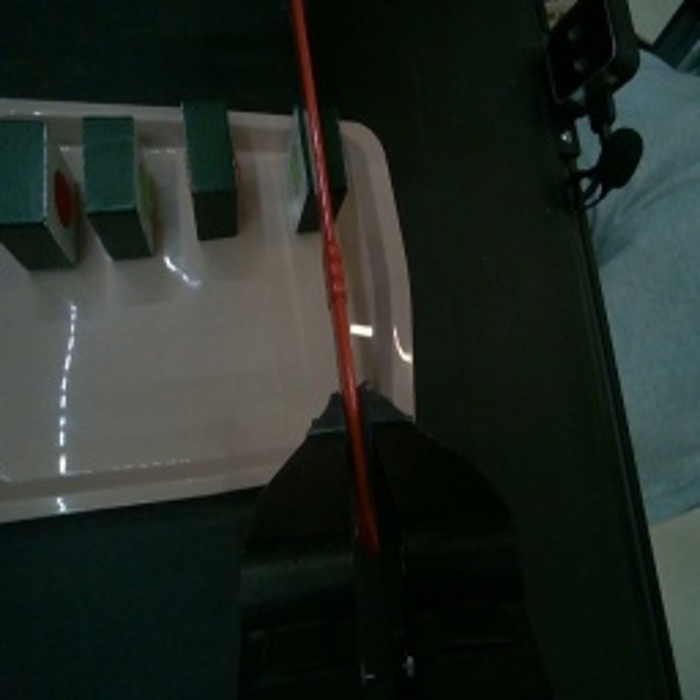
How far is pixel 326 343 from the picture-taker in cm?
22.9

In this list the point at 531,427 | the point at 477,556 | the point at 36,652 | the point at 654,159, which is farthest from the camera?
the point at 654,159

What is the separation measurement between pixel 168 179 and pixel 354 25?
13.8 centimetres

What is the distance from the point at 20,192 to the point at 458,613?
203 millimetres

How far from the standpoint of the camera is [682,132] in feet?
1.376

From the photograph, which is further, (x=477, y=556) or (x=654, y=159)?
(x=654, y=159)

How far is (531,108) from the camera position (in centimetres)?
29.3

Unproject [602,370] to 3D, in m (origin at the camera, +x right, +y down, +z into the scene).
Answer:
(0.161, 0.008, 0.273)

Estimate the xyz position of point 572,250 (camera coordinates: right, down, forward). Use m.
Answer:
(0.146, -0.051, 0.282)

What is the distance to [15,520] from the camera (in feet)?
0.605

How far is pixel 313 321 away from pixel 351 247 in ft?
0.128

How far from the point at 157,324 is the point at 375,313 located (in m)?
0.112

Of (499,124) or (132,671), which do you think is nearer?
(132,671)

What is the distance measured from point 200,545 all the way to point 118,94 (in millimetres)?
181

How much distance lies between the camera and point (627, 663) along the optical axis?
0.806ft

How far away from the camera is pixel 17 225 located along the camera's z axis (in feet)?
0.573

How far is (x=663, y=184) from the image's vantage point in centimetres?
40.5

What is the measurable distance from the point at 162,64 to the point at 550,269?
0.817ft

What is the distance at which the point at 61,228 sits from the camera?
190 millimetres

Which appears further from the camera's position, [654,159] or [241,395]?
[654,159]

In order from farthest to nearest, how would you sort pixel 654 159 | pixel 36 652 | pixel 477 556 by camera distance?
pixel 654 159 > pixel 36 652 > pixel 477 556

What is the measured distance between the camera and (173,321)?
21.3cm

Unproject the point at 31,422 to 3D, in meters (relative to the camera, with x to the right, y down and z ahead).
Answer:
(-0.144, 0.023, 0.191)
